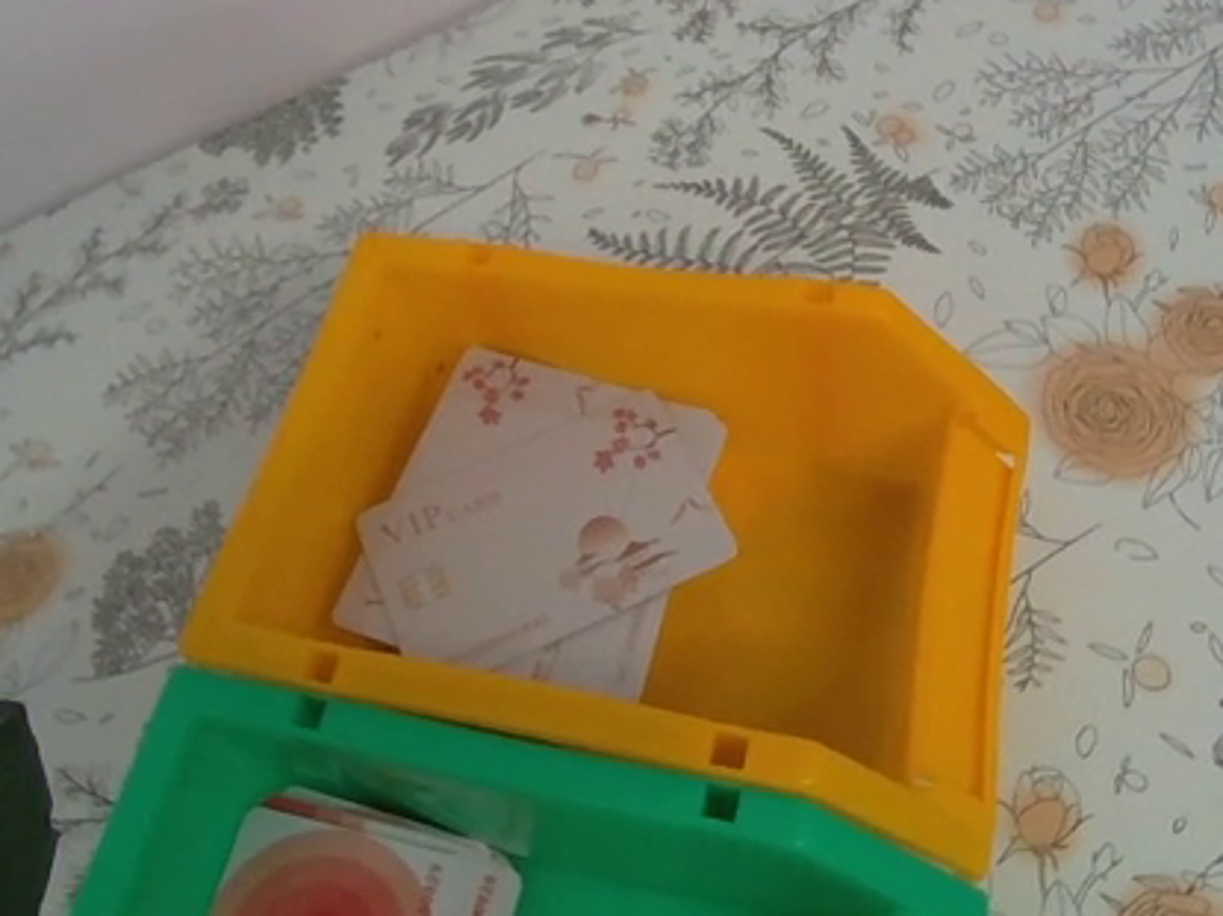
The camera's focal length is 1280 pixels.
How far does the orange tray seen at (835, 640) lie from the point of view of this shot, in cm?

34

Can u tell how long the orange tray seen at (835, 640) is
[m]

0.18

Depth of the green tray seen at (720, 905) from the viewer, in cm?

31

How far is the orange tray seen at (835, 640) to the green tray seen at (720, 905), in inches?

3

